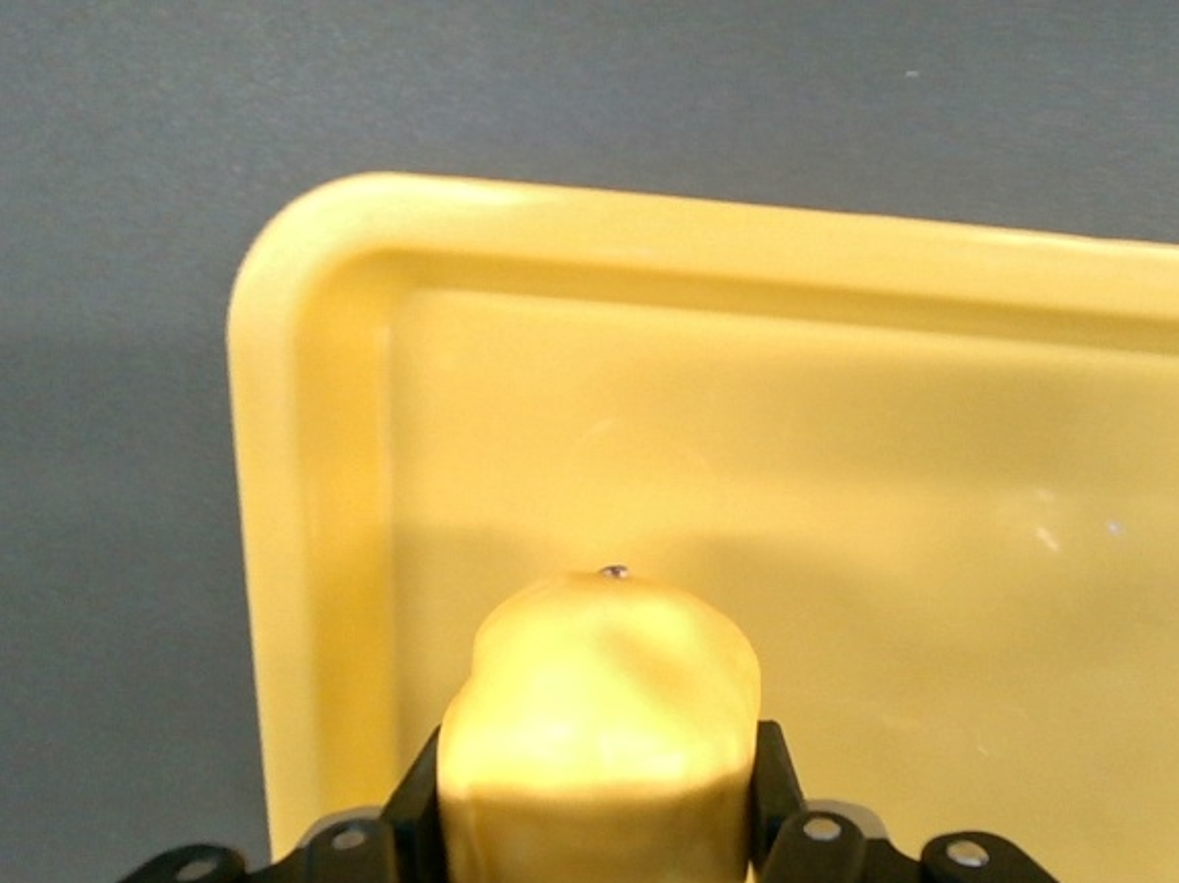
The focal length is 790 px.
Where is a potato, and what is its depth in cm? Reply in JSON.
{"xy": [596, 765], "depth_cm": 12.7}
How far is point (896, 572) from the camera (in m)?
0.204
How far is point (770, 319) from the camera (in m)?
0.183
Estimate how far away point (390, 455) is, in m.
0.193
